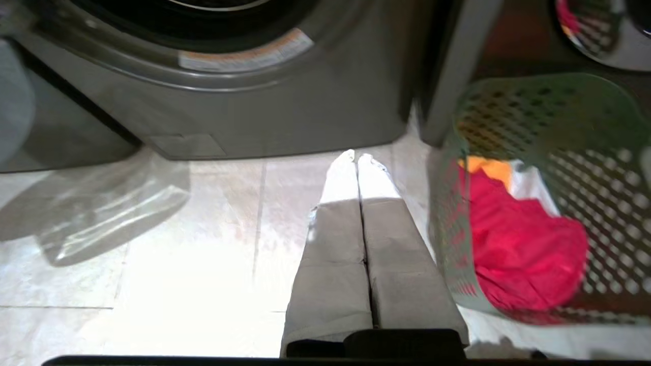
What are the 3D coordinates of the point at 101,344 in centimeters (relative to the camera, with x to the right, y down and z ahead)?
(-50.5, 36.3, 73.0)

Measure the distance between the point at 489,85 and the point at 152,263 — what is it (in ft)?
2.689

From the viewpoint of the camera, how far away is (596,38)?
0.471m

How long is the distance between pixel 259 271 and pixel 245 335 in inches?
5.45

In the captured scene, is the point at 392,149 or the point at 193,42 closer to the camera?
the point at 193,42

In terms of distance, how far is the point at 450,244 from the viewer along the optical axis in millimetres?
543

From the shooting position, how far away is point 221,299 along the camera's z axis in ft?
2.445

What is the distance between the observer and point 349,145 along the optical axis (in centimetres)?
82.3

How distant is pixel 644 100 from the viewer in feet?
1.969

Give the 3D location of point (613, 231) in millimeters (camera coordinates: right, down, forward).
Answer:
(462, 77, 522)

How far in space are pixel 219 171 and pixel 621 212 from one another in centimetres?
83.4

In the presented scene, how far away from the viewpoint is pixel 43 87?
64.3cm

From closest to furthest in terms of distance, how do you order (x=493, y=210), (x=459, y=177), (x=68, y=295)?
(x=459, y=177) → (x=493, y=210) → (x=68, y=295)

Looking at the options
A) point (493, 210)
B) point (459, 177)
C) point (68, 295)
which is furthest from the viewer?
point (68, 295)

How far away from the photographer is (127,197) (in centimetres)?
87.3

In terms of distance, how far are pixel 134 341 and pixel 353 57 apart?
757 mm

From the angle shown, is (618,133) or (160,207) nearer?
(618,133)

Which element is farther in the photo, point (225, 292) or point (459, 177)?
point (225, 292)

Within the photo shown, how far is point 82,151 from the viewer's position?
0.836 metres

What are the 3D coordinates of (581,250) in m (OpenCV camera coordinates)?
(0.454, 0.120, 0.579)

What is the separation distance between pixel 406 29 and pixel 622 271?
1.653 feet

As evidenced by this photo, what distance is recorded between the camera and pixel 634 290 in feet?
1.568

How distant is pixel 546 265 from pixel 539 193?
17.2 cm
